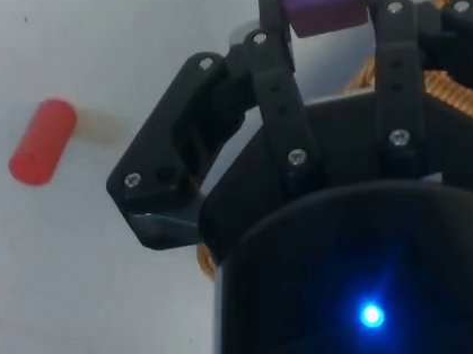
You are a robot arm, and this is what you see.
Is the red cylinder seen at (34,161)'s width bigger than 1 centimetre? yes
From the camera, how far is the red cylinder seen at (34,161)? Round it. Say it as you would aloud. forty-four centimetres
